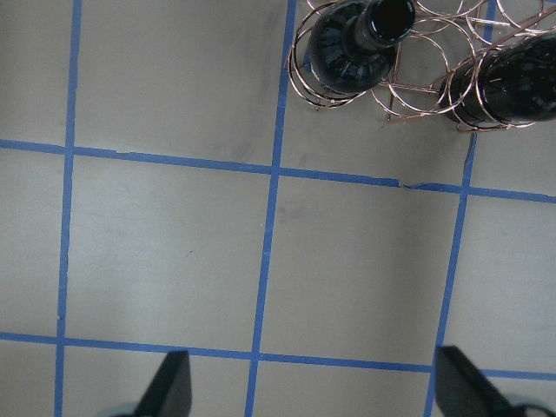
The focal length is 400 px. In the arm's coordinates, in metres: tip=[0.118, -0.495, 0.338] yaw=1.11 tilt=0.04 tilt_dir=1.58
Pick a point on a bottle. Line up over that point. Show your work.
Bottle: pixel (354, 38)
Going straight down, the gripper lands at: (280, 235)
Gap right in the picture ≈ 0.044 m
Gap up in the picture ≈ 0.163 m
Picture right, in the arm's axes = (cos(yaw), sin(yaw)) = (cos(1.11), sin(1.11)) = (0.445, 0.896)
Picture up, in the arm's axes = (-sin(yaw), cos(yaw)) = (-0.896, 0.445)
Move = gap right × picture right + gap up × picture up = 0.044 × (0.445, 0.896) + 0.163 × (-0.896, 0.445) = (-0.126, 0.112) m
New position = tip + move = (0.118, -0.495) + (-0.126, 0.112) = (-0.008, -0.383) m
Distance to move = √((-0.126)² + 0.112²) = 0.169 m
Lined up before the move (within 0.02 m)? 0.169 ≥ 0.02, so no
